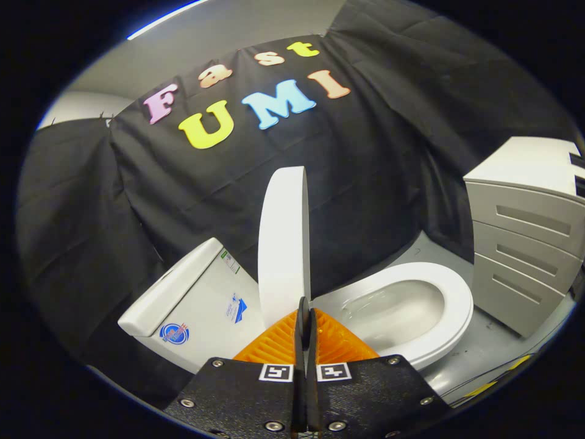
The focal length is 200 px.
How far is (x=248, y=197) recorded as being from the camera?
1026 millimetres

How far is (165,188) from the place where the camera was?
0.924m

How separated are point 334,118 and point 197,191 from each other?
0.900m

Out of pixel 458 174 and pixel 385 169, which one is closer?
pixel 458 174

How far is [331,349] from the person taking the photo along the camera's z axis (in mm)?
83

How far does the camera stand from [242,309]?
0.392 m

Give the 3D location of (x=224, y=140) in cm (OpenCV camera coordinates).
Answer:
(-38.4, -49.7, 95.8)

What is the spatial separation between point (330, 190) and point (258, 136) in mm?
529

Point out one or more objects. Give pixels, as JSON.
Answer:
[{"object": "raised white plastic toilet lid", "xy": [283, 238]}, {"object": "cabinet", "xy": [529, 244]}, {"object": "tank", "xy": [191, 305]}, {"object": "open seat", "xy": [450, 311]}]

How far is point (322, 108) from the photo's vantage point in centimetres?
96.7

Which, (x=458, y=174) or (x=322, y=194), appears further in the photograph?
(x=322, y=194)

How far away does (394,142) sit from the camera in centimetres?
97.0

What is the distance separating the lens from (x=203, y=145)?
948 mm

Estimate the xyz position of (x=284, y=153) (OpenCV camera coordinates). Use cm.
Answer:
(-4.6, -40.9, 100.7)

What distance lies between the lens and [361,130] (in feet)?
3.244

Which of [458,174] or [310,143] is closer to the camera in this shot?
[458,174]

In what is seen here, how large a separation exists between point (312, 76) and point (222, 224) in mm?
1164

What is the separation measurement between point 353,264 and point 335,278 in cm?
15.1
